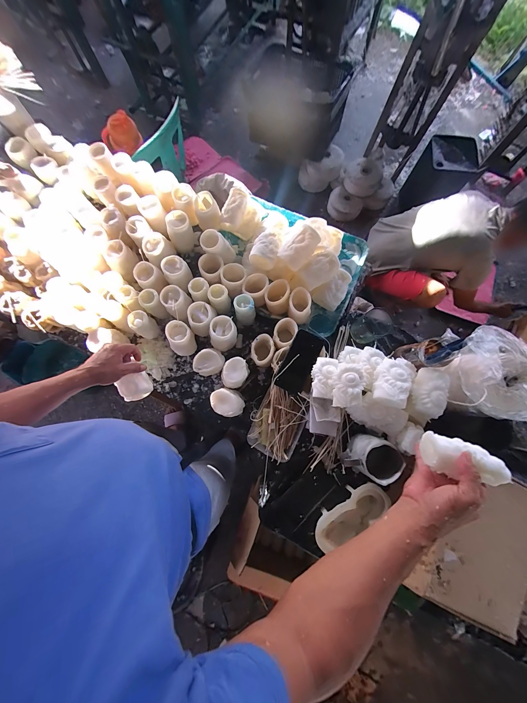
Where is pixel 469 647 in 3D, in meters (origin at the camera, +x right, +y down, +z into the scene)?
(0.911, 1.307, 1.107)

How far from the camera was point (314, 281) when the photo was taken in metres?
0.669

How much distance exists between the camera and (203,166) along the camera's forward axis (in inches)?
61.12

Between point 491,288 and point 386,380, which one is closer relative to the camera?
point 386,380

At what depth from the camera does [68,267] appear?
66.5 cm

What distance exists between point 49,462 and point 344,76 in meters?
2.051

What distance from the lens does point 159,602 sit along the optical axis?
0.198 meters

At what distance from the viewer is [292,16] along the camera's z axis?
137.3 centimetres

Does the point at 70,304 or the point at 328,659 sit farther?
the point at 70,304

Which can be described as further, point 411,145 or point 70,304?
point 411,145

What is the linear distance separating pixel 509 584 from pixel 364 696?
1.222 meters

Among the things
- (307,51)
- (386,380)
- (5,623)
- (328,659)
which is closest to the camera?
(5,623)

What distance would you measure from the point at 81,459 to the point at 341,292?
65.2 centimetres

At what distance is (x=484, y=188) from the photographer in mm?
1626

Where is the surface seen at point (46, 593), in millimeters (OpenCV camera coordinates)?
(-137, 153, 159)

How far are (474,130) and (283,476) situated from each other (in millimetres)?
2691

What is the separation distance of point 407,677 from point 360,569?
141.8cm

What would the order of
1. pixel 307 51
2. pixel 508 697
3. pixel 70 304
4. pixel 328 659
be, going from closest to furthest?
1. pixel 328 659
2. pixel 70 304
3. pixel 508 697
4. pixel 307 51

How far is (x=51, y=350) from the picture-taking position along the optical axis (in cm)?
117.3

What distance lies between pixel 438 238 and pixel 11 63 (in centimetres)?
149.0

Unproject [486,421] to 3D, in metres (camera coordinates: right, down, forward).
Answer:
(0.471, 0.147, 0.528)

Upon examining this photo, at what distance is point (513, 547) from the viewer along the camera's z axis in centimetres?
44.5

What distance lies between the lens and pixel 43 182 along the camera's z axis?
2.394ft
